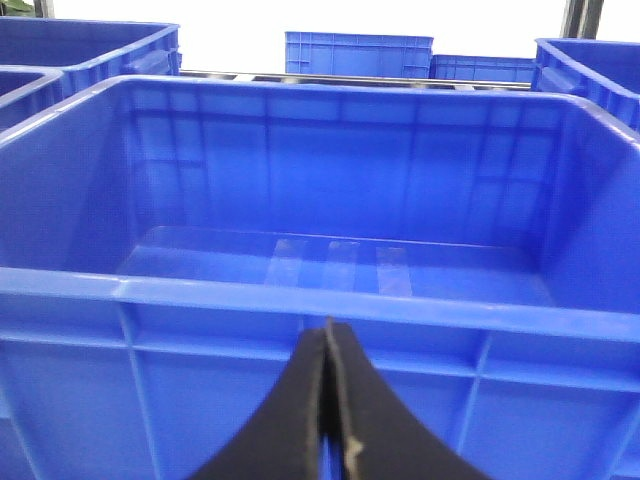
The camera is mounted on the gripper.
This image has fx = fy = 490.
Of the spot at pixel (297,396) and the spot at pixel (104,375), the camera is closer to the spot at pixel (297,396).
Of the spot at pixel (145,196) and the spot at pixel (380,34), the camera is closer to the spot at pixel (145,196).
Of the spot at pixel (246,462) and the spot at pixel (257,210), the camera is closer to the spot at pixel (246,462).
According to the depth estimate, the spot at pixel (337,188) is 489 millimeters from the camera.
